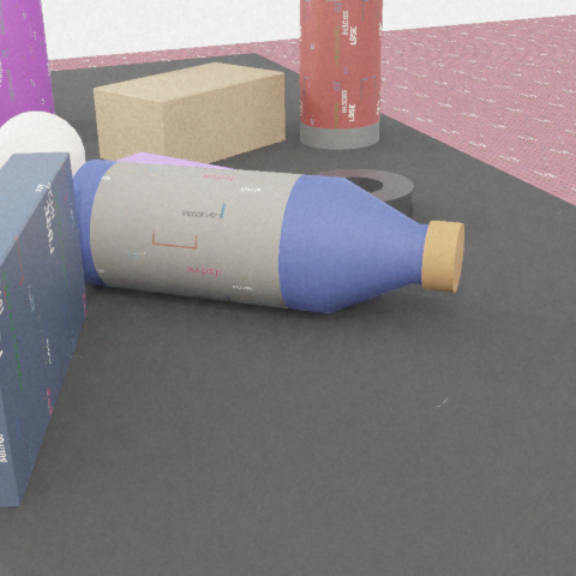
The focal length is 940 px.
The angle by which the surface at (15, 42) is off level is 90°.
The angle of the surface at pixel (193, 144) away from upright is 0°.
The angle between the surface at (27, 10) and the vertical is 0°.
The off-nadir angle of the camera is 67°.
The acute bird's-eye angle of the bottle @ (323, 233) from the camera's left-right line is 18°.
